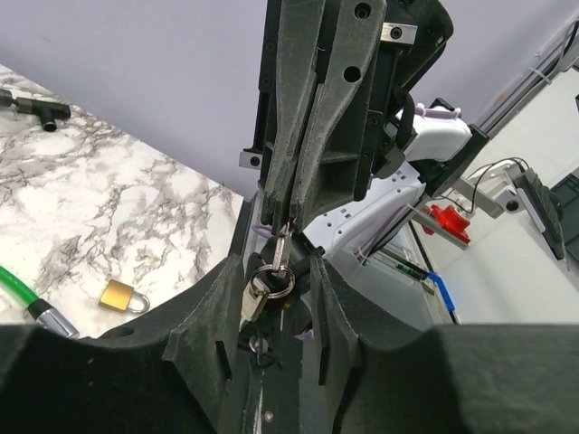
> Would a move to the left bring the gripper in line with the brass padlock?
yes
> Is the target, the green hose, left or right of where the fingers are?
left
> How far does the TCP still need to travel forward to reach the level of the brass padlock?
roughly 12.8 cm
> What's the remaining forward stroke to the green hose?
roughly 11.3 cm
